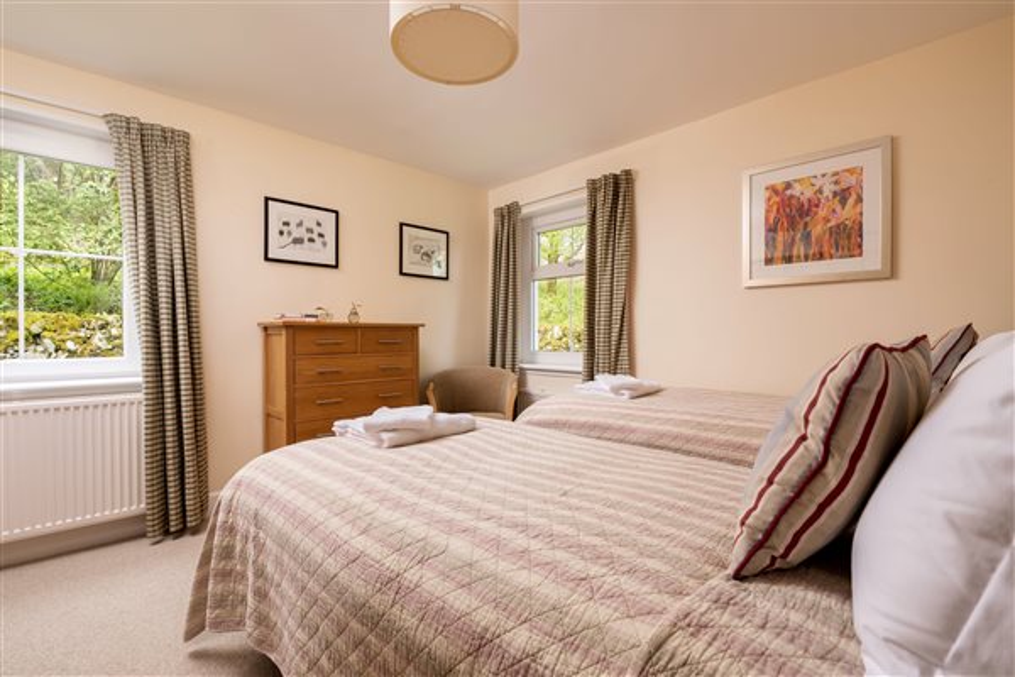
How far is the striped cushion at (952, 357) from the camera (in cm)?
131.9
